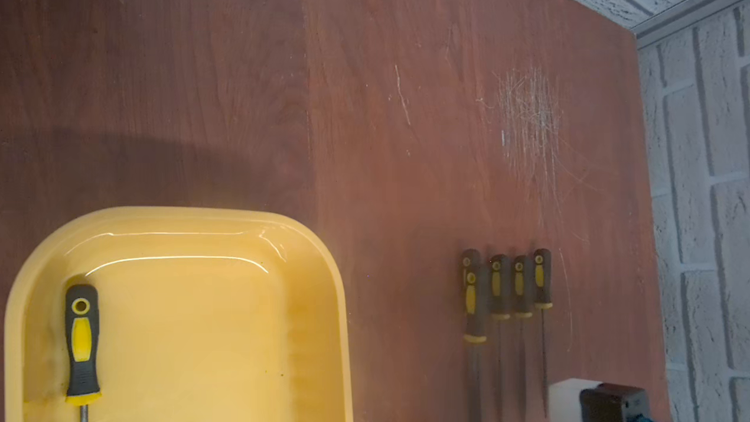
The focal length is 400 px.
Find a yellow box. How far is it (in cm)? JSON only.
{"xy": [220, 414], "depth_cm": 26.7}
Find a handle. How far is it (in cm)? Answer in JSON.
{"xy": [82, 303], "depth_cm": 22.4}
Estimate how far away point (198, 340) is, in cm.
26.3
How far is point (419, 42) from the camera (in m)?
0.396
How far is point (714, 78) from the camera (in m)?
0.602
